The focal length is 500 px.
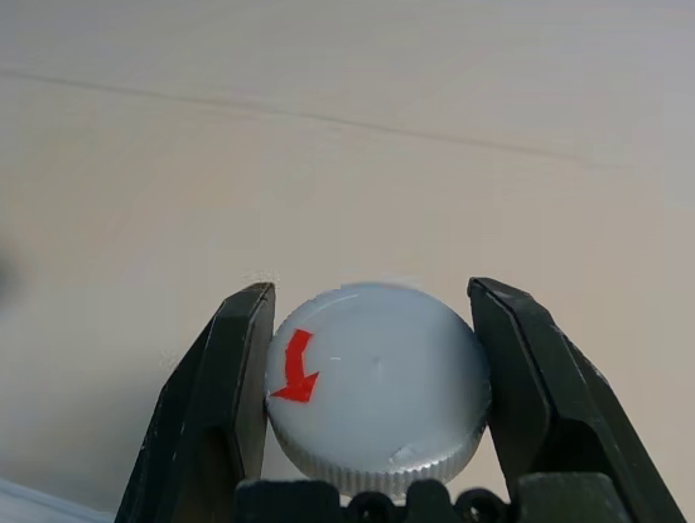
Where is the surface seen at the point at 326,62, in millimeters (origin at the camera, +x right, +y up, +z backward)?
(-23, 212, -531)

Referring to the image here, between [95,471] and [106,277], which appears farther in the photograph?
[106,277]

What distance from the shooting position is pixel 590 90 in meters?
0.485

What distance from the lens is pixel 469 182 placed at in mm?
380

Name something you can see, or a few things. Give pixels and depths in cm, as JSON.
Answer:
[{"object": "grey cap", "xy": [380, 377], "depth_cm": 10.6}]

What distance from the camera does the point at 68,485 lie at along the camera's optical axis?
203mm

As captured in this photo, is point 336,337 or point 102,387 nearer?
point 336,337

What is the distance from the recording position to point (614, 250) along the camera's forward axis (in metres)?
0.324

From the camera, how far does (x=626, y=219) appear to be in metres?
0.350

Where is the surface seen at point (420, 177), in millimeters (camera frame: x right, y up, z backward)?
(56, 64, -383)

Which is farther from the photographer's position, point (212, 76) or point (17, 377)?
point (212, 76)

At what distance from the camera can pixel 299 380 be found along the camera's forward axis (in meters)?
0.106

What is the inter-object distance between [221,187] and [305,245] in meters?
0.094

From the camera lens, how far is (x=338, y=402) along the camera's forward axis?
0.103m

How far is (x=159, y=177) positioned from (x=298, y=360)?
31.3 cm

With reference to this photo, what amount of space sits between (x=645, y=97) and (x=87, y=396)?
1.708 feet

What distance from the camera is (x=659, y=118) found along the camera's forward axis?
44.9cm

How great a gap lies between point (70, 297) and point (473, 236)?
25.4 centimetres
